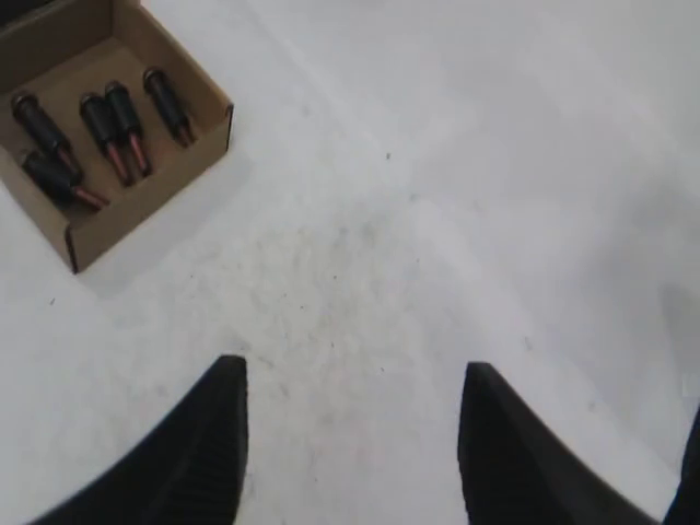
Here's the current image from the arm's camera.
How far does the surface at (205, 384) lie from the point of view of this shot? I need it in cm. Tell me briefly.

About 10.2 cm.

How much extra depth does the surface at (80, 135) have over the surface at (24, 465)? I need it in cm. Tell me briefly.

8.8 cm, approximately.

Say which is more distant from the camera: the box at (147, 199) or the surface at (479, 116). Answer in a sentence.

It's the surface at (479, 116).

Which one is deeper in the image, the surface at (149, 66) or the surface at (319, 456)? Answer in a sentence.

The surface at (149, 66) is the farther one.

